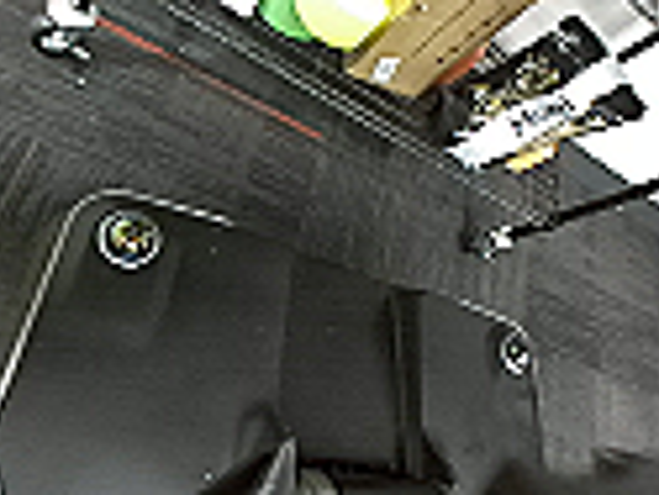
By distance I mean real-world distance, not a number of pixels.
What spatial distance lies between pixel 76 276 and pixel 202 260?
0.114 meters

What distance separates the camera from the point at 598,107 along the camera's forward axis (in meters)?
0.711

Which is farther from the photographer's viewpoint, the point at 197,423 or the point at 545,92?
the point at 545,92

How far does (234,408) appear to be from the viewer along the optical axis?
1.460 feet

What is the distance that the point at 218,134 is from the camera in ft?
2.793

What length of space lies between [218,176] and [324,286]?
337 mm

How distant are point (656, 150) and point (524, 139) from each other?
33.77 inches

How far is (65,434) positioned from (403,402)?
36.5 cm

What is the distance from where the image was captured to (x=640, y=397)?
1.306 metres

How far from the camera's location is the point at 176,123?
32.11 inches

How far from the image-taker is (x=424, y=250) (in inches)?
41.03

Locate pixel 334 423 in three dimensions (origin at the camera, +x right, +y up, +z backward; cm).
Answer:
(0.6, -20.0, -52.8)

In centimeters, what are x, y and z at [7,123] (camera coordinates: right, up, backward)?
(-44.7, 17.3, -68.3)

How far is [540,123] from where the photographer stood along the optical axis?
29.17 inches

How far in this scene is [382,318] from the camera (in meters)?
0.632

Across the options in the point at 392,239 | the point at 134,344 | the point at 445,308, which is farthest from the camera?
the point at 392,239

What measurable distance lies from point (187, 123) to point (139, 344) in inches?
19.97

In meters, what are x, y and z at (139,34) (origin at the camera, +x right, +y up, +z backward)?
(-0.321, 0.362, -0.826)

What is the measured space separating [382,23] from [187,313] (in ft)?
1.631

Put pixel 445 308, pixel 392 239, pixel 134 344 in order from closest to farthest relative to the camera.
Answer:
pixel 134 344, pixel 445 308, pixel 392 239

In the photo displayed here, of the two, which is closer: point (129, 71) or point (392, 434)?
point (392, 434)

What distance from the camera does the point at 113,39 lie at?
0.798m
